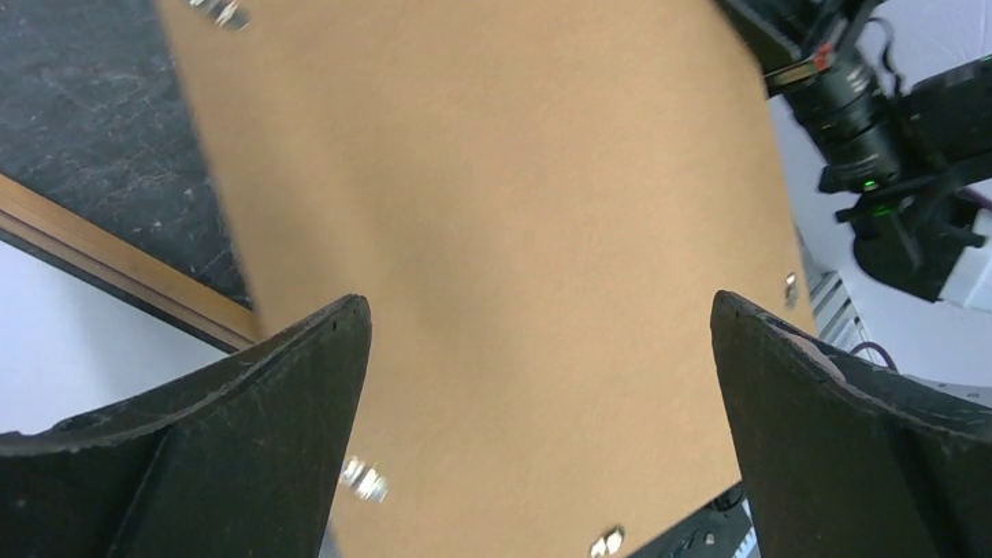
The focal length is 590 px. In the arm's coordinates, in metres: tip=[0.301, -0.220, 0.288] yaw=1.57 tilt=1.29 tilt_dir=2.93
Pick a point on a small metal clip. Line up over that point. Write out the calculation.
Small metal clip: pixel (215, 4)
Going straight down, the gripper lands at: (278, 385)
Gap right in the picture: about -0.080 m
Gap up in the picture: about 0.118 m
Picture right, in the arm's axes = (cos(yaw), sin(yaw)) = (cos(1.57), sin(1.57)) = (0.001, 1.000)
Picture up, in the arm's axes = (-sin(yaw), cos(yaw)) = (-1.000, 0.001)
Move = gap right * picture right + gap up * picture up = -0.080 * (0.001, 1.000) + 0.118 * (-1.000, 0.001) = (-0.118, -0.080) m
New position = tip + move = (0.301, -0.220) + (-0.118, -0.080) = (0.183, -0.300) m
Distance to move = sqrt((-0.118)^2 + (-0.080)^2) = 0.143 m
Lined up before the move (within 0.02 m)? 0.143 >= 0.02, so no
